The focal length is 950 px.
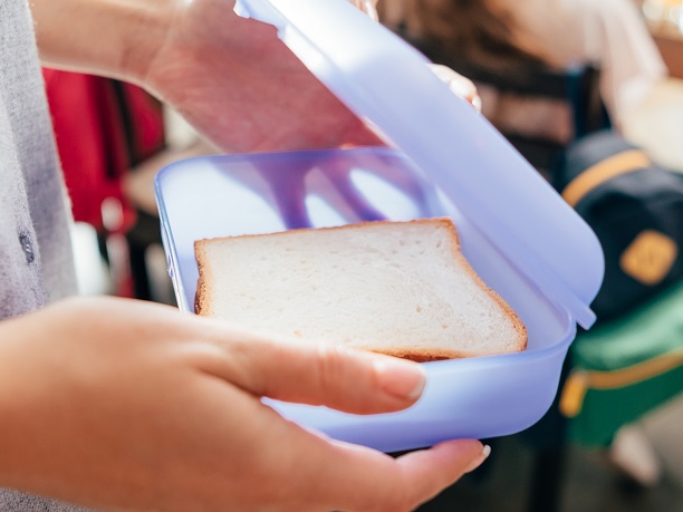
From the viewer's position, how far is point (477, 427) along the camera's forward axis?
0.59 meters

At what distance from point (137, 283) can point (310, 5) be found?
51.6 inches

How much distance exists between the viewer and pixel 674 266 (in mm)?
1366

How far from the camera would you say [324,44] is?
1.88 ft

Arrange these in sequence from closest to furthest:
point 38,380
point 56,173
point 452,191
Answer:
point 38,380 → point 452,191 → point 56,173

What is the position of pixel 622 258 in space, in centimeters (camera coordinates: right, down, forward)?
(39, 0, 132)

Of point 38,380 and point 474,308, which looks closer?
point 38,380

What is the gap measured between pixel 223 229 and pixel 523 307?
25 cm

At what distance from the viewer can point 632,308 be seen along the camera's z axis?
1.37 meters

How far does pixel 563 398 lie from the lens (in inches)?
54.9

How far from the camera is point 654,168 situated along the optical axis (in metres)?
1.30

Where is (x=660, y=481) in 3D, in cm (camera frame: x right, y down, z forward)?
(60, 42, 180)

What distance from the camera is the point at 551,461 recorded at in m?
1.50

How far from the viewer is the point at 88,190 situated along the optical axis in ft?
5.38

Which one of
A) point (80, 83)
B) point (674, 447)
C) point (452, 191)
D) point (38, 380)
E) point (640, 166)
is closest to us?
point (38, 380)

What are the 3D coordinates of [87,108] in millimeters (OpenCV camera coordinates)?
(-426, -247, 1574)

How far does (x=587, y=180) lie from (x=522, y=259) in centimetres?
71

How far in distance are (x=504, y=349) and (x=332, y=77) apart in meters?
0.22

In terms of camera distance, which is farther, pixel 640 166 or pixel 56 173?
pixel 640 166

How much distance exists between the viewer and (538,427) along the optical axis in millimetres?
1397

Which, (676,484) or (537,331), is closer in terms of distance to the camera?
(537,331)

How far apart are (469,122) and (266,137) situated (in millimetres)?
256

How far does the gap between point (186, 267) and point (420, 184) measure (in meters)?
0.22
